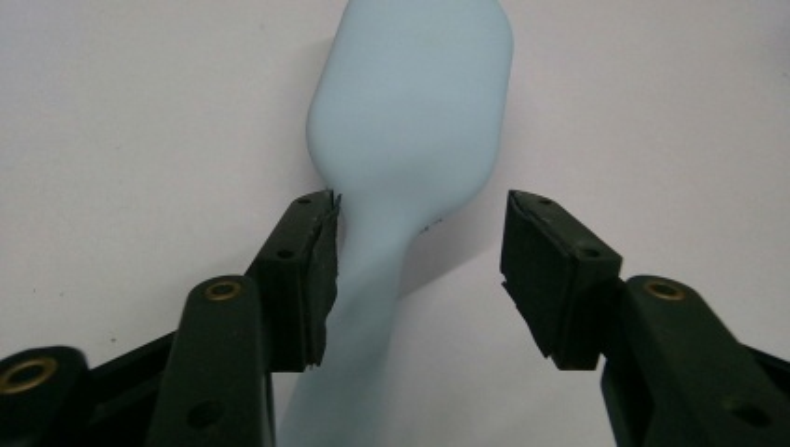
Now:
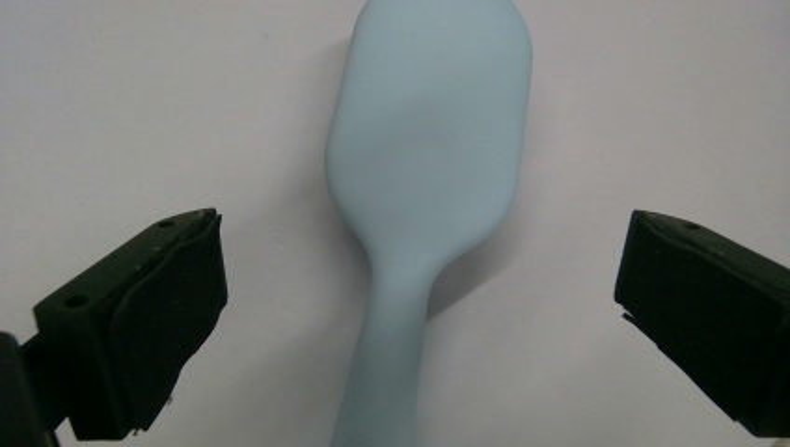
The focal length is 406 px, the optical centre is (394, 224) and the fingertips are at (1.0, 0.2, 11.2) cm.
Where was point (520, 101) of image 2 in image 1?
[500, 81]
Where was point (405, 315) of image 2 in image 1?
[381, 273]
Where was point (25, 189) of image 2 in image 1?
out of view
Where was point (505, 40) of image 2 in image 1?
[486, 27]
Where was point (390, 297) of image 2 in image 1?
[367, 254]
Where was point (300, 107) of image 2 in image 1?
[287, 92]
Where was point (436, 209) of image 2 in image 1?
[416, 171]
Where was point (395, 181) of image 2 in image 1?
[377, 143]
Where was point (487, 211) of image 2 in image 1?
[465, 176]
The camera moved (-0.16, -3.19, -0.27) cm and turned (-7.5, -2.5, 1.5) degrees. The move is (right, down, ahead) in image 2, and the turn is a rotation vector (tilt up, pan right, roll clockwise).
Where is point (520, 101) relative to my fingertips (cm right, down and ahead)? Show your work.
Same point in image 1: (500, 81)
Lens distortion: small
Corrected for the turn = (500, 81) rotated by (7.5, 2.5, -1.5) degrees = (521, 12)
Disparity in y = 12 - 101 = -89 px
Pixels from centre = 12 - 224 = -212 px
Depth = (focal length * move down - pixels from centre * move ahead) / disparity = (406 * (-3.19) - (-212) * (-0.27)) / (-89) = (-1295.14 - 57.24) / (-89) = -1352.38 / (-89) = 15.2 cm
Right of the camera = (x - centre x) * depth / focal length = (520 - 394) * 15.2 / 406 = 4.7 cm
Down from the camera = (y - centre y) * depth / focal length = (101 - 224) * 15.2 / 406 = -4.6 cm
From the fingertips = (right, down, depth) - fingertips = (4.7, -4.6, 15.2) - (1.0, 0.2, 11.2) = (3.7, -4.8, 4.0) cm
Between the fingers? no
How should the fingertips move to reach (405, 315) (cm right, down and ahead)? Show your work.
Same point in image 1: (381, 273)
Lens distortion: small
Corrected for the turn = (381, 273) rotated by (7.5, 2.5, -1.5) degrees = (399, 220)
Disparity in y = 220 - 315 = -95 px
Pixels from centre = 220 - 224 = -4 px
Depth = (focal length * move down - pixels from centre * move ahead) / disparity = (406 * (-3.19) - (-4) * (-0.27)) / (-95) = (-1295.14 - 1.08) / (-95) = -1296.22 / (-95) = 13.6 cm
Right of the camera = (x - centre x) * depth / focal length = (405 - 394) * 13.6 / 406 = 0.4 cm
Down from the camera = (y - centre y) * depth / focal length = (315 - 224) * 13.6 / 406 = 3.0 cm
From the fingertips = (right, down, depth) - fingertips = (0.4, 3.0, 13.6) - (1.0, 0.2, 11.2) = (-0.6, 2.8, 2.4) cm
Between the fingers? no
